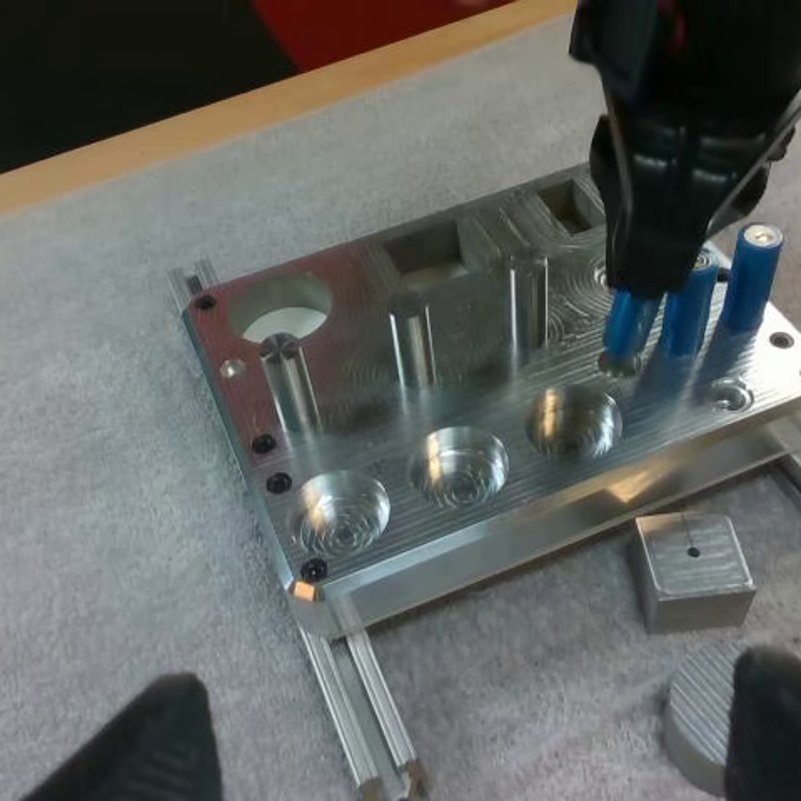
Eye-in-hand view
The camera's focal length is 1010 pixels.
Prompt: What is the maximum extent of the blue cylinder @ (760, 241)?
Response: I make the blue cylinder @ (760, 241) about 4.9 centimetres.

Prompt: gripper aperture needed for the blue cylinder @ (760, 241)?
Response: Somewhere near 1.7 centimetres.

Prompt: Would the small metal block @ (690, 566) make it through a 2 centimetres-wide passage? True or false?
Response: False.

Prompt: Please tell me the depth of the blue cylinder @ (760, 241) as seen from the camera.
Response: Roughly 41.4 centimetres from the viewpoint.

